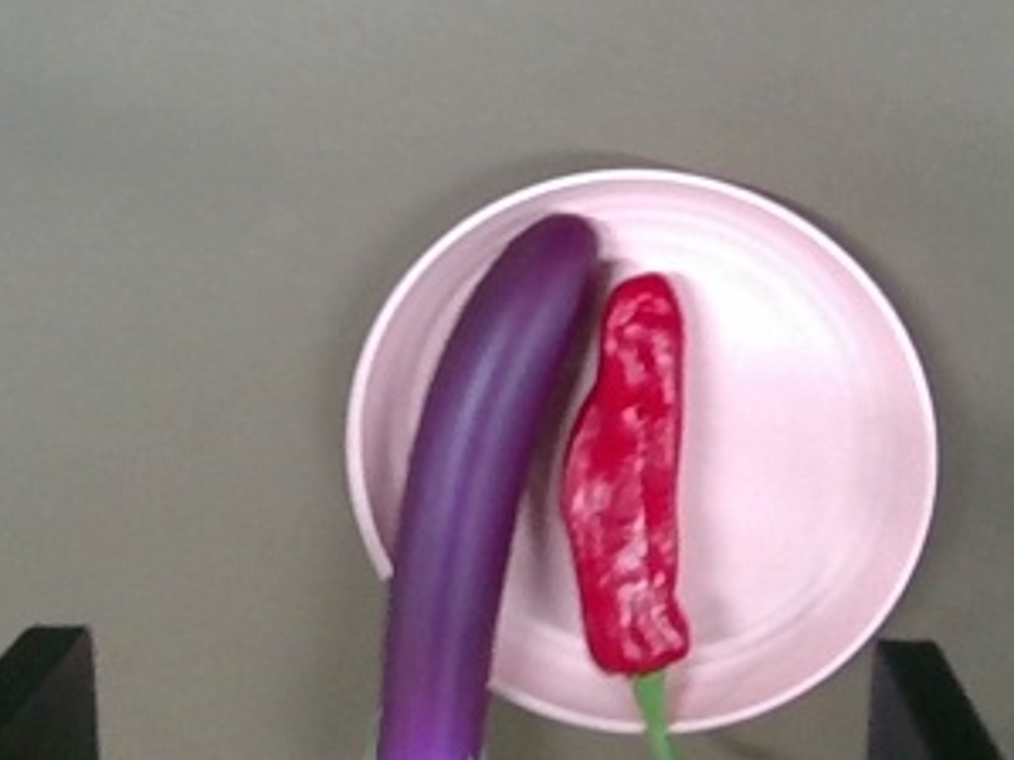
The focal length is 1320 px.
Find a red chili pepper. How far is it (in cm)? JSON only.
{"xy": [625, 510], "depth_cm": 42.8}
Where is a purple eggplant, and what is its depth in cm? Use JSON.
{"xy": [469, 510], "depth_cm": 41.7}
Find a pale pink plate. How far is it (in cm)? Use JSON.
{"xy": [815, 412], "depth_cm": 45.6}
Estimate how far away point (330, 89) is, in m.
0.464
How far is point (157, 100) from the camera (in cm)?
47.3
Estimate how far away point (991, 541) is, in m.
0.463
